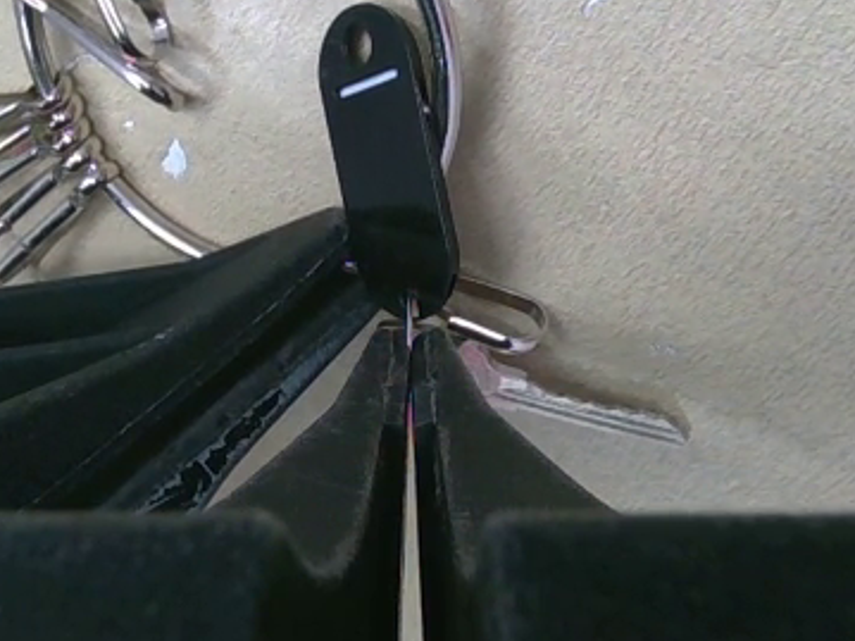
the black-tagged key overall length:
0.046 m
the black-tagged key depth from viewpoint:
0.143 m
